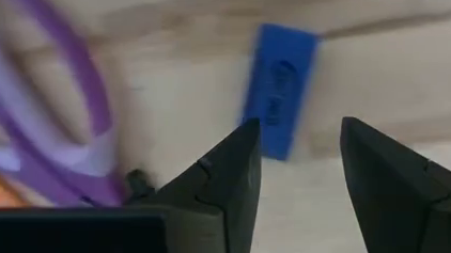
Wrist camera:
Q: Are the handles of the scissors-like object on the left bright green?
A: No, the looped handles on the left are purple.
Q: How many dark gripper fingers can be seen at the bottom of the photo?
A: There are two dark gripper fingers.
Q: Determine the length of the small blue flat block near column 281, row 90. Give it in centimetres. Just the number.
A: 4.8
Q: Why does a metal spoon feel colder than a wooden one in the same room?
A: Metal conducts heat away from your hand faster than wood does.
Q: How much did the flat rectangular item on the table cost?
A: I can't tell from the photo.
